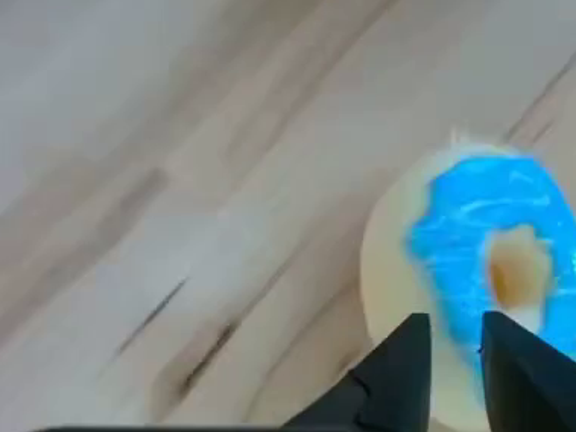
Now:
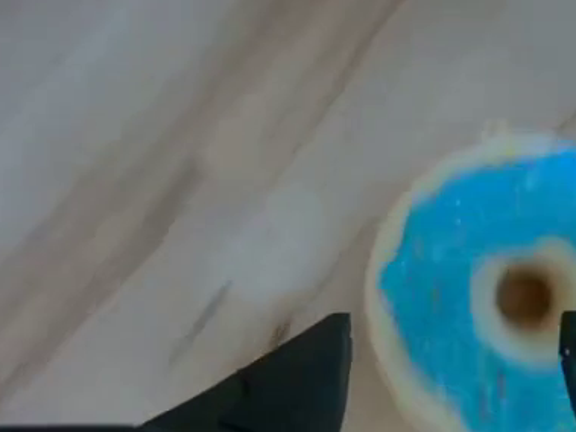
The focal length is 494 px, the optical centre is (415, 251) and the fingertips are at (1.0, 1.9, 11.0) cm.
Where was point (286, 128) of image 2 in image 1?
[248, 139]
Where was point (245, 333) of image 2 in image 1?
[189, 334]
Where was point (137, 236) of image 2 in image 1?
[92, 237]
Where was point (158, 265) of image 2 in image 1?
[111, 265]
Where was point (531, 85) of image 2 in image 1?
[464, 116]
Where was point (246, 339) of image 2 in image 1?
[189, 341]
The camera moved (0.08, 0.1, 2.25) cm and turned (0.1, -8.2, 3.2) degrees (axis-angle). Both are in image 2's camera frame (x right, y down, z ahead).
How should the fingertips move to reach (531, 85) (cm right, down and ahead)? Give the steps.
Match in image 1: (464, 116)
Lens distortion: small
Without the rotation = (464, 116) rotated by (-0.1, 8.2, -3.2) degrees = (529, 109)
Shift in y = 109 - 85 = 24 px
Pixels from centre = 109 - 251 = -142 px
Depth = (focal length * move down - pixels from centre * move ahead) / shift = (494 * 0.1 - (-142) * 2.25) / 24 = (49.4 - (-319.5)) / 24 = 368.9 / 24 = 15.4 cm
Right of the camera = (x - centre x) * depth / focal length = (531 - 415) * 15.4 / 494 = 3.6 cm
Down from the camera = (y - centre y) * depth / focal length = (85 - 251) * 15.4 / 494 = -5.2 cm
From the fingertips = (right, down, depth) - fingertips = (3.6, -5.2, 15.4) - (1.0, 1.9, 11.0) = (2.6, -7.1, 4.4) cm
Between the fingers? no
